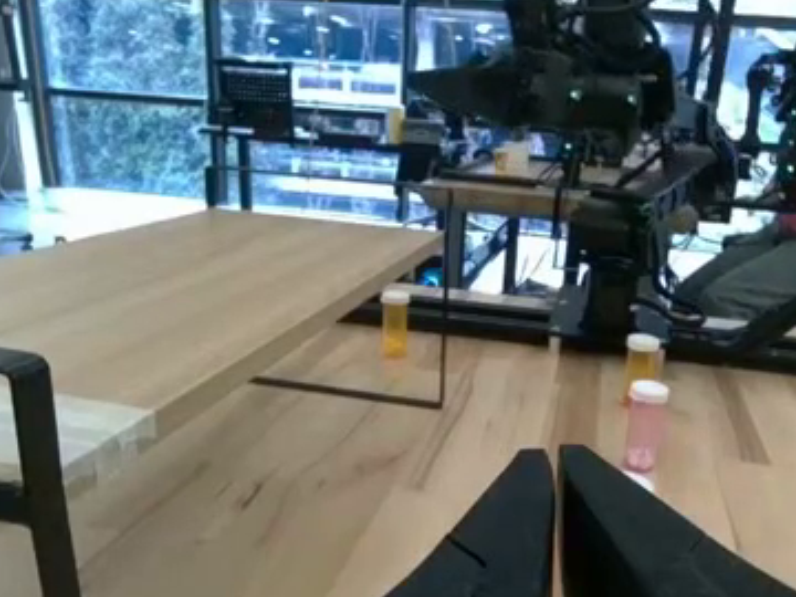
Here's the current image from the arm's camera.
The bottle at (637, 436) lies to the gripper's right.
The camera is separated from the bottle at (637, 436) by 519 mm.
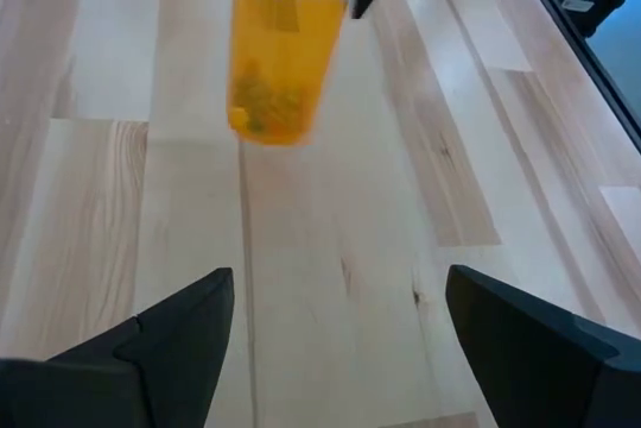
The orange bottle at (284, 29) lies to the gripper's left.
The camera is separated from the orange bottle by 129 mm.
